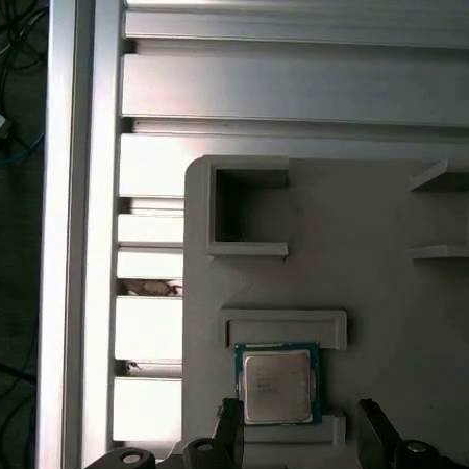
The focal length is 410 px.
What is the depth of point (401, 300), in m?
0.196
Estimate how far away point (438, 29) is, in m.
0.206
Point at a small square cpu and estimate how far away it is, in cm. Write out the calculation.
Position in the image: (275, 374)
Endpoints: (236, 385), (318, 382)
Apparent size = sqrt((318 - 236)^2 + (385 - 382)^2) = 82 px
Real size: about 3.7 cm
Distance from the camera = focal length * real size / apparent size = 410 * 3.7 / 82 = 18.5 cm
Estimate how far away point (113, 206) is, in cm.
20.3
